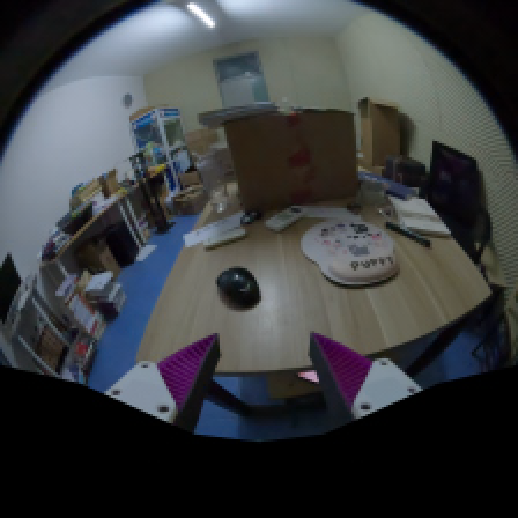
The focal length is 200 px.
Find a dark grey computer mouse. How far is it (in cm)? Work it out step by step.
Pixel: (239, 285)
Edge pixels: (227, 299), (250, 276)
Apparent size = √((250 - 227)² + (299 - 276)²) = 33 px
True size ≈ 5.9 cm
Distance = focal length · true size / apparent size = 200 · 5.9 / 33 = 35.8 cm
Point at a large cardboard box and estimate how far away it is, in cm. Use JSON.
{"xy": [290, 156], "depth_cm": 54.9}
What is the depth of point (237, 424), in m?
0.700
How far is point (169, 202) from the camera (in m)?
2.730
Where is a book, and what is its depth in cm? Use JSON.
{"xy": [417, 216], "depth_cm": 45.8}
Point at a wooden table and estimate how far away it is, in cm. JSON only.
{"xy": [278, 324], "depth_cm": 31.0}
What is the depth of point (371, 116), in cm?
145.9
